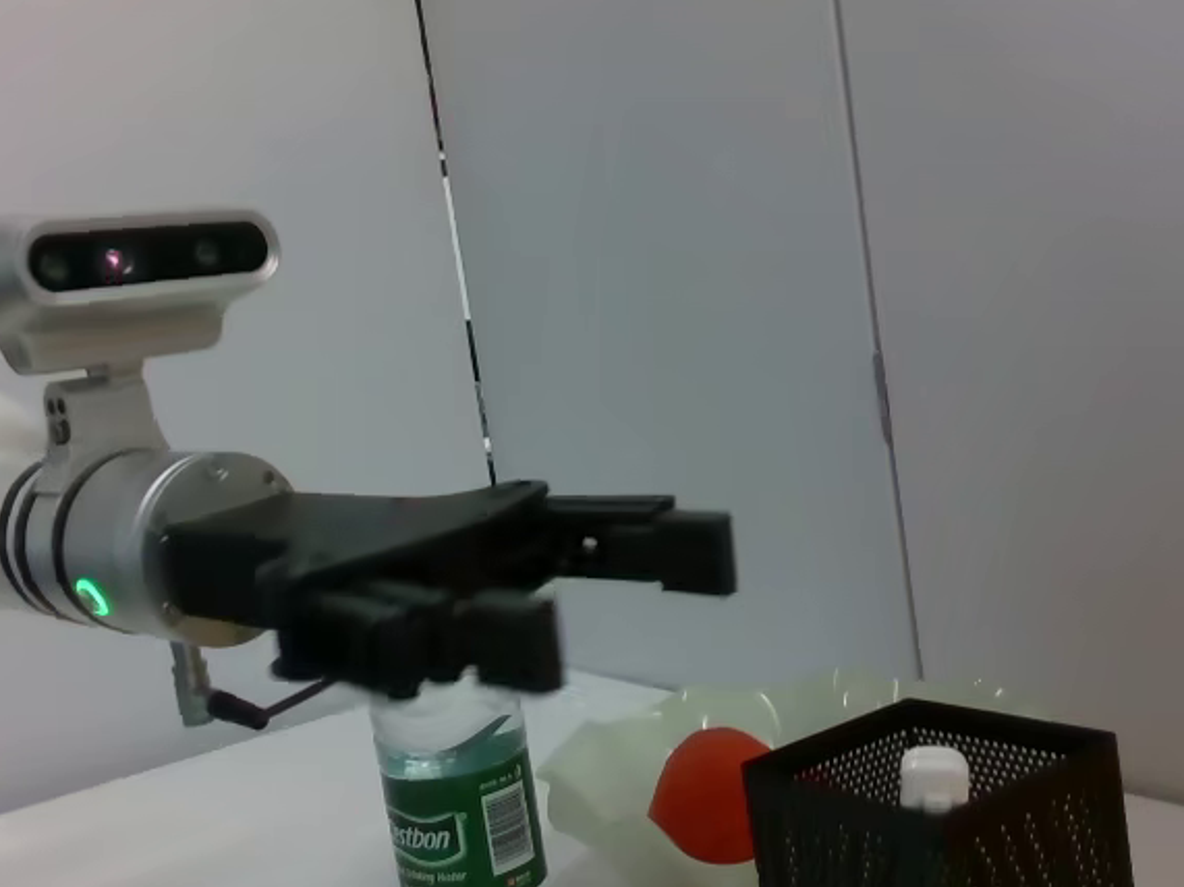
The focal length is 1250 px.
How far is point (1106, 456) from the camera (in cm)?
56.0
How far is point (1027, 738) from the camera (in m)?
0.36
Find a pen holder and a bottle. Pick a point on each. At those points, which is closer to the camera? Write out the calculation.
Pen holder: pixel (1010, 885), depth ≈ 31.3 cm
Bottle: pixel (453, 757), depth ≈ 47.9 cm
Depths: 31.3 < 47.9
Closer: pen holder
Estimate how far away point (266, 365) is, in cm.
92.9
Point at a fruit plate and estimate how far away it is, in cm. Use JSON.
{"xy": [600, 774], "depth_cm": 57.5}
